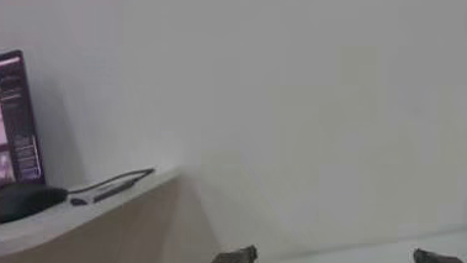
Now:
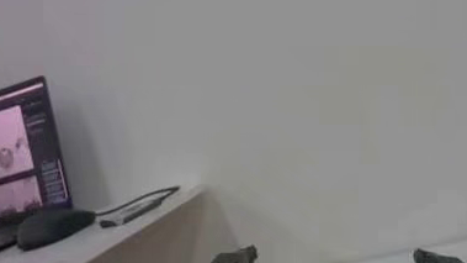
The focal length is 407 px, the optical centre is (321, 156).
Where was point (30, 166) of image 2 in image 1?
[3, 140]
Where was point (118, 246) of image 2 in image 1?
[89, 224]
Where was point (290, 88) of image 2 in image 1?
[270, 78]
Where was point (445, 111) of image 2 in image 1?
[420, 110]
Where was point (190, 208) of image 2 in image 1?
[164, 190]
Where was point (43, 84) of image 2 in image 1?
[20, 58]
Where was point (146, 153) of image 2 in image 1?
[123, 134]
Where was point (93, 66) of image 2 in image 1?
[72, 43]
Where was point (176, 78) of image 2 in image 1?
[157, 61]
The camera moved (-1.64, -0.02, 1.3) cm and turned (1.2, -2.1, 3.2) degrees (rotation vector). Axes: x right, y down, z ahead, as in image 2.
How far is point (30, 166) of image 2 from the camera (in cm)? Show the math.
In image 1: (3, 140)
Lens distortion: small
Without the rotation = (3, 140) rotated by (-1.2, 2.1, -3.2) degrees = (26, 166)
Shift in x = 26 - 30 = -4 px, too small to triangulate
Depth by eye ≈ 72.7 cm
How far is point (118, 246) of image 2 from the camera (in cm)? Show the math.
In image 1: (89, 224)
Lens distortion: small
Without the rotation = (89, 224) rotated by (-1.2, 2.1, -3.2) degrees = (112, 244)
Shift in x = 112 - 118 = -6 px, too small to triangulate
Depth by eye ≈ 79.3 cm
